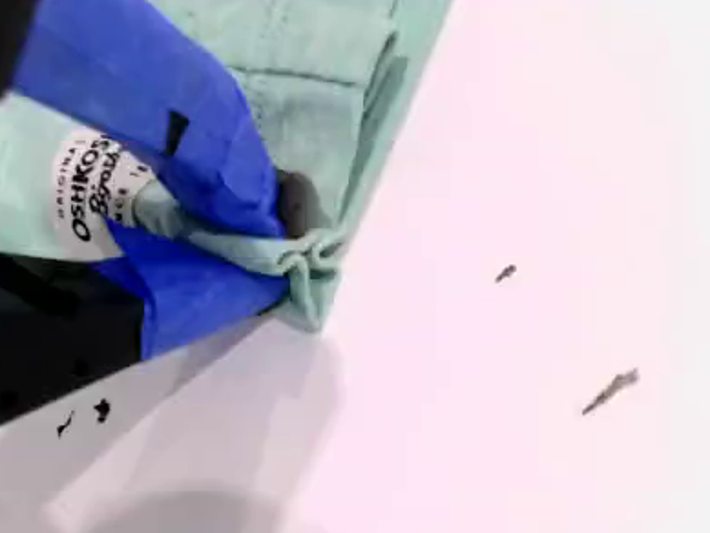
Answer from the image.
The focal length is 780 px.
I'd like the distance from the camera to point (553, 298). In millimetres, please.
It's roughly 108 mm from the lens.
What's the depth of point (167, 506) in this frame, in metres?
Point (167, 506) sits about 0.117 m away.
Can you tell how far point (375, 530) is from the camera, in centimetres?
Point (375, 530) sits about 10.5 cm away.
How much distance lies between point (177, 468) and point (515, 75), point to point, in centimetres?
They're about 8.4 cm apart.
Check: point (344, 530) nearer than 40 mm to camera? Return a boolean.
False
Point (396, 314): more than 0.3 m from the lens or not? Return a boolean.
False
